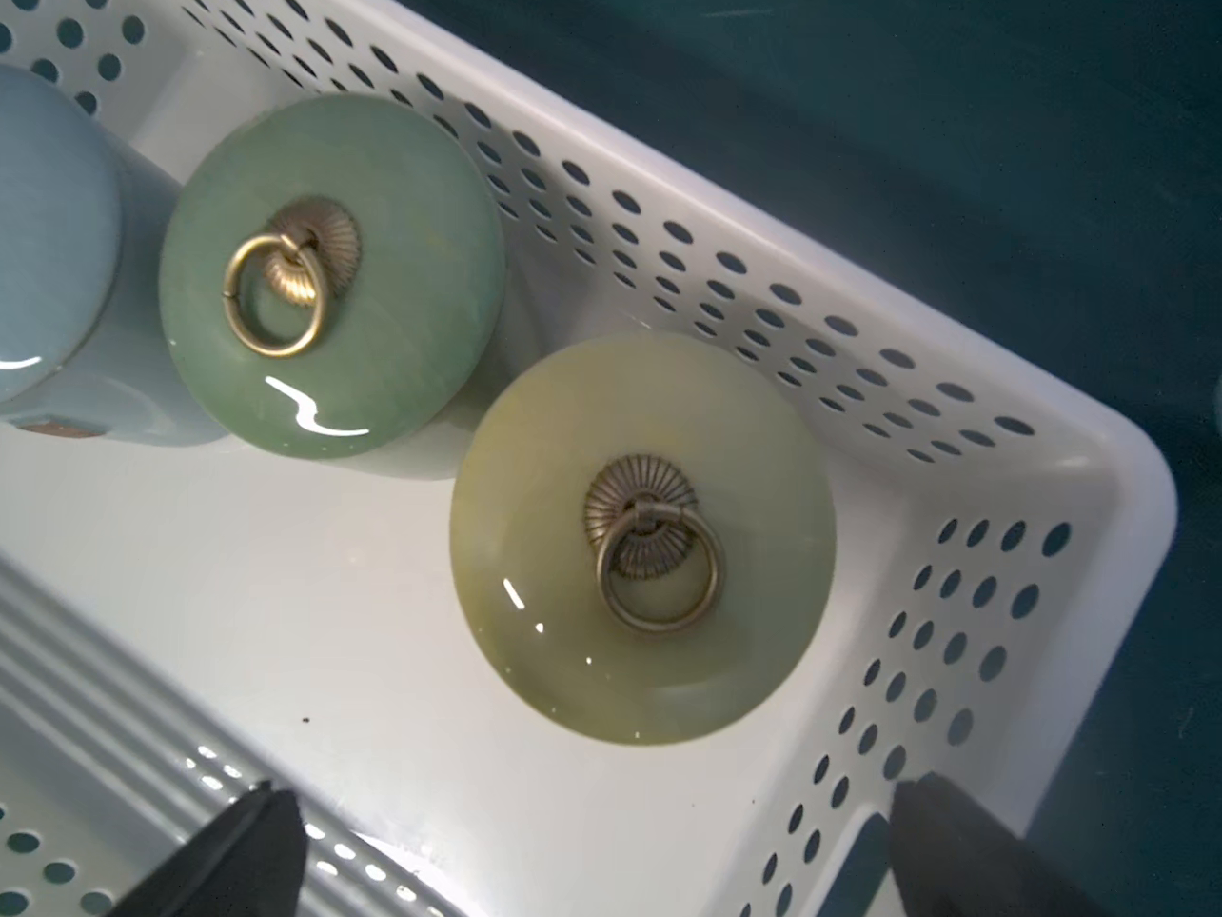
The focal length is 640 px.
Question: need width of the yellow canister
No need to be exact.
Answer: 3 inches

